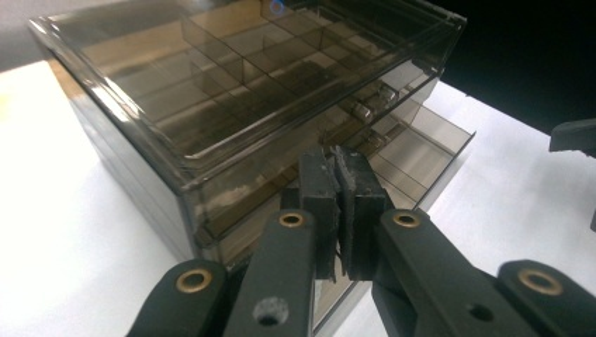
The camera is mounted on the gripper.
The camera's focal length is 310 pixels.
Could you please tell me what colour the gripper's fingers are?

The gripper's fingers are black.

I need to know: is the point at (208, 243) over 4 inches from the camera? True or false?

True

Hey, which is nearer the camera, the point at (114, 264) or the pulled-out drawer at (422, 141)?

point at (114, 264)

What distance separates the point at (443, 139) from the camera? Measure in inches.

10.7

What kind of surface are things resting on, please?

They are resting on a plain, white surface.

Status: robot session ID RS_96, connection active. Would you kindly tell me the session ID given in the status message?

The session ID is RS_96.

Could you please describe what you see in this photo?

A smoky, see-through plastic organizer with compartments sits on a pale surface, with one of its drawers pulled open. The dark jaws of a gripper are in front of it, close to the drawer. Part of another dark object shows at the right edge.

